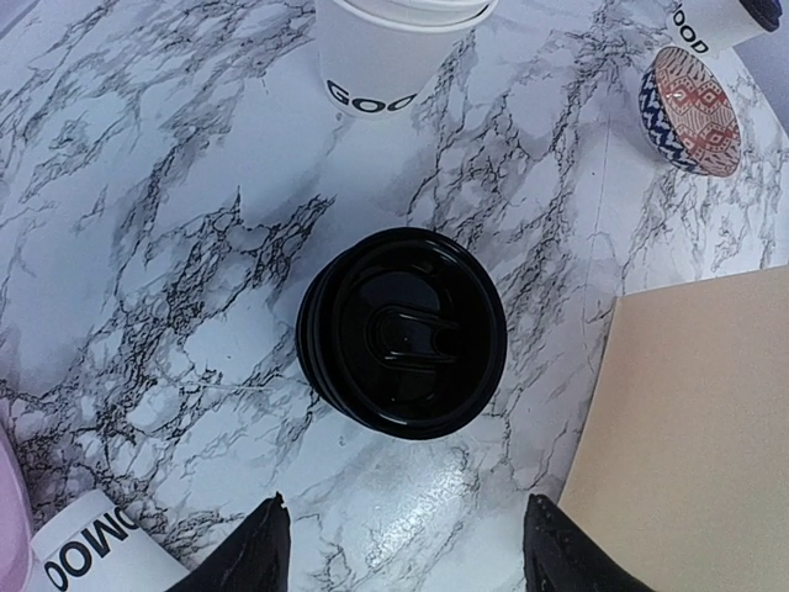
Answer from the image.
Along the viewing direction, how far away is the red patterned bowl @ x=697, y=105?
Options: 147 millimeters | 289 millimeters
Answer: 289 millimeters
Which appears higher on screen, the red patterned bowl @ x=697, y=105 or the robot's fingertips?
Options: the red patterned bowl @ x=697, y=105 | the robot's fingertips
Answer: the red patterned bowl @ x=697, y=105
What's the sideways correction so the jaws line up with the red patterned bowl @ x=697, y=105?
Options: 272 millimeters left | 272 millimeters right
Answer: 272 millimeters right
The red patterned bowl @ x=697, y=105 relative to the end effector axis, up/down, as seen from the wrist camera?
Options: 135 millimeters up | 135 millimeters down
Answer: 135 millimeters up
